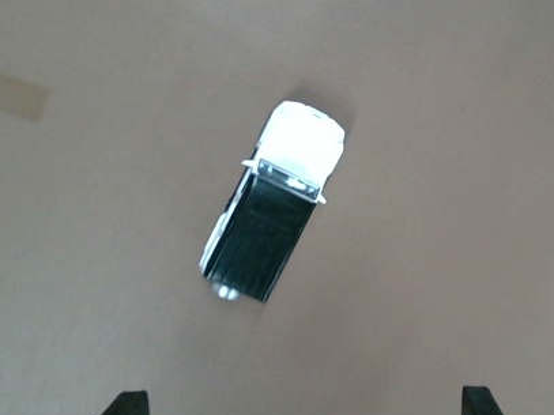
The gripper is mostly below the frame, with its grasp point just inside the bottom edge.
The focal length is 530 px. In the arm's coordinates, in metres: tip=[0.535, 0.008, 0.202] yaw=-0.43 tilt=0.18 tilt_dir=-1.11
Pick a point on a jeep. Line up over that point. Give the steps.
Jeep: at (274, 202)
Going straight down, the gripper lands at: (286, 246)
Error right in the picture ≈ -0.006 m
Error up in the picture ≈ 0.028 m
Picture right, in the arm's axes = (cos(yaw), sin(yaw)) = (cos(-0.43), sin(-0.43)) = (0.909, -0.417)
Picture up, in the arm's axes = (-sin(yaw), cos(yaw)) = (0.417, 0.909)
Move = error right * picture right + error up * picture up = -0.006 * (0.909, -0.417) + 0.028 * (0.417, 0.909) = (0.006, 0.028) m
Goal = tip + move = (0.535, 0.008) + (0.006, 0.028) = (0.541, 0.036) m
Length of the move = sqrt(0.006^2 + 0.028^2) = 0.029 m
Lined up to begin with (within 0.02 m)? 0.029 >= 0.02, so no
